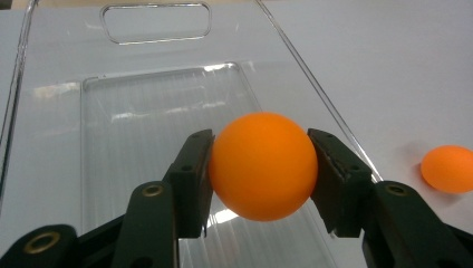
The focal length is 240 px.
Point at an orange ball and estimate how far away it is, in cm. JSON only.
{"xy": [263, 159], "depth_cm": 6.9}
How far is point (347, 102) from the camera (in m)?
0.257
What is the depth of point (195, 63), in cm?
25.5
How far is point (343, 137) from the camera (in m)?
0.231
